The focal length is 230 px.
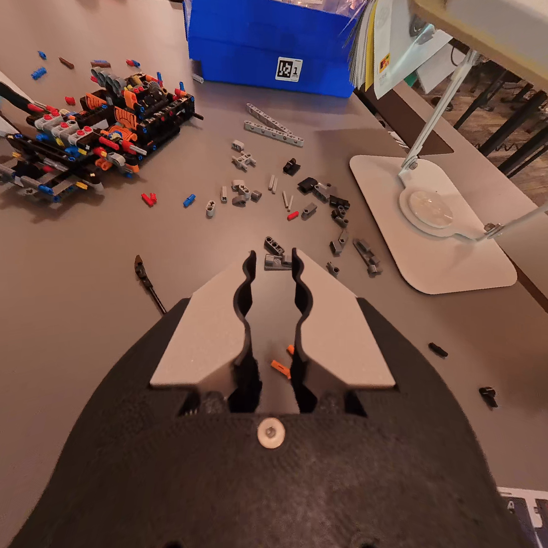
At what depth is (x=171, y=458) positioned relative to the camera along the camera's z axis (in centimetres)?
4.5

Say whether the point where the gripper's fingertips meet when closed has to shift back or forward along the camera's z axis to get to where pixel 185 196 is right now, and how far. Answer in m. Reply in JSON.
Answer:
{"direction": "forward", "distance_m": 0.095}

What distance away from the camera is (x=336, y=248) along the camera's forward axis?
243 millimetres

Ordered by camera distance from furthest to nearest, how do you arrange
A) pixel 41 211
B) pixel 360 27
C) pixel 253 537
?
pixel 360 27 → pixel 41 211 → pixel 253 537

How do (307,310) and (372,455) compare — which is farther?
(307,310)

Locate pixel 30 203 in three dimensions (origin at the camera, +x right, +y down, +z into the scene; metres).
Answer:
(-0.220, -0.063, 0.208)

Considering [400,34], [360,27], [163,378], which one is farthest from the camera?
[400,34]

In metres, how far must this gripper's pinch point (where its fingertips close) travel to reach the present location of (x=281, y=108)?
0.335

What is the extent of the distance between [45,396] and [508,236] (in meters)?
0.524

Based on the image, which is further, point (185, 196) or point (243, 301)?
point (185, 196)

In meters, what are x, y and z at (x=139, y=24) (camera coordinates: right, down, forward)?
(-0.241, -0.449, 0.414)

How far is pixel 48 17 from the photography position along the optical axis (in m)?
0.367

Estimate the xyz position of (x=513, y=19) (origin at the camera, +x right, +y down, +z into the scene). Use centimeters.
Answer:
(16.3, -17.4, 15.7)

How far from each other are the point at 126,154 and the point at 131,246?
10.5 cm

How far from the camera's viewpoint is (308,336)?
3.02 inches

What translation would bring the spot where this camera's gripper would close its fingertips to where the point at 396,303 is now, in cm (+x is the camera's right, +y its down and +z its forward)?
(12.5, 4.5, 8.2)

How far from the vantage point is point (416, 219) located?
28.9cm

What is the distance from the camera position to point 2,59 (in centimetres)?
29.5

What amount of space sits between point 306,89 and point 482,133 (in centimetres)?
305.1

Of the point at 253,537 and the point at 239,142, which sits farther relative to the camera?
the point at 239,142

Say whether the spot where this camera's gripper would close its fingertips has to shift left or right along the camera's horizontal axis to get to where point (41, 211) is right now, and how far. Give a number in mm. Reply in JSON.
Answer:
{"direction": "left", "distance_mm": 210}

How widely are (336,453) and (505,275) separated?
355mm

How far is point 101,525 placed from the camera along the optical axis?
0.124 ft

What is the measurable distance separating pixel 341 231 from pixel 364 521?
254 mm

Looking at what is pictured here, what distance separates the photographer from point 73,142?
0.204m

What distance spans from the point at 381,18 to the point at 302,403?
1.338 ft

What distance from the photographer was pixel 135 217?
0.223 m
